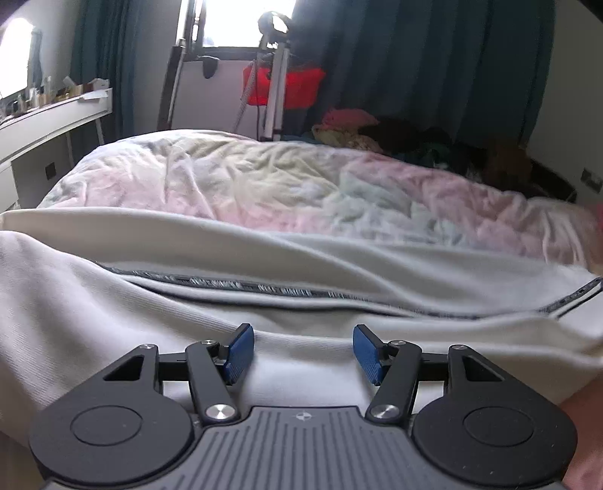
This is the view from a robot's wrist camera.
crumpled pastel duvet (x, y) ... [226, 181]
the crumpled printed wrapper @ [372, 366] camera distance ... No crumpled printed wrapper in this image.
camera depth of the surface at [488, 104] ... 121.8 cm.
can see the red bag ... True.
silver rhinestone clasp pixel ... Not in frame.
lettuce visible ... False.
